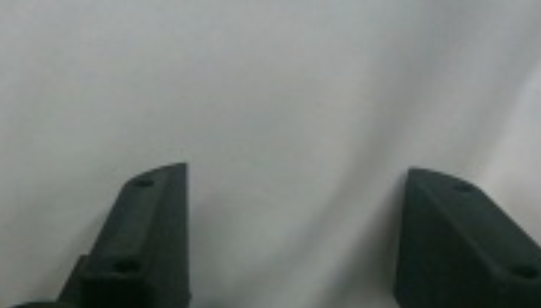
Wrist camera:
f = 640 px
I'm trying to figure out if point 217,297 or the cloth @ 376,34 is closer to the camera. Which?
point 217,297
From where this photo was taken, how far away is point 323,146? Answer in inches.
4.3
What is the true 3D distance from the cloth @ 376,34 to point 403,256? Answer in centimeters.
4.9
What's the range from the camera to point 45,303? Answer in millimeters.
71
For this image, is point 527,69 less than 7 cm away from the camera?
No.
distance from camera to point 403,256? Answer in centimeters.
9.6
